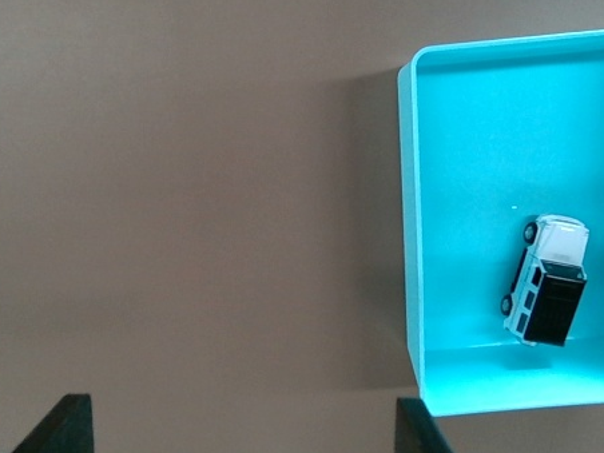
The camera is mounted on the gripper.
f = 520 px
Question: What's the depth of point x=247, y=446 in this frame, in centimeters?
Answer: 59.8

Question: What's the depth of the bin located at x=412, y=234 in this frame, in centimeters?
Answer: 47.6

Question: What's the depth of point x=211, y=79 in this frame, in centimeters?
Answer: 49.2

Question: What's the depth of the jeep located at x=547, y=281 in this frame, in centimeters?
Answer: 49.8

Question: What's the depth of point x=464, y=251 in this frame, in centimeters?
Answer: 54.5

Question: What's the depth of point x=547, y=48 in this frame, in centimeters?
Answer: 44.9

